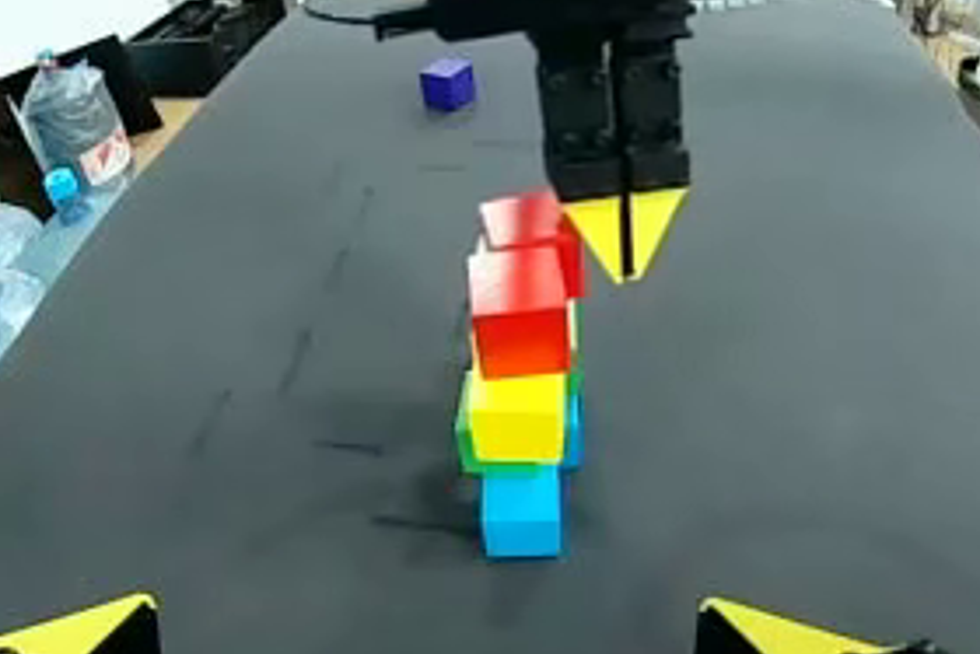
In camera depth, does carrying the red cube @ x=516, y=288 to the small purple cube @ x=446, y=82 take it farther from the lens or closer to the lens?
farther
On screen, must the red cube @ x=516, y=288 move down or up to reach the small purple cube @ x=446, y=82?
up
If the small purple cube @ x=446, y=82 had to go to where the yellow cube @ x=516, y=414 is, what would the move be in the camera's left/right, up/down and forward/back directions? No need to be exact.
12 millimeters to the right, 223 millimeters down and 301 millimeters back
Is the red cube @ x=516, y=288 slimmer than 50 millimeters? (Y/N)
Y
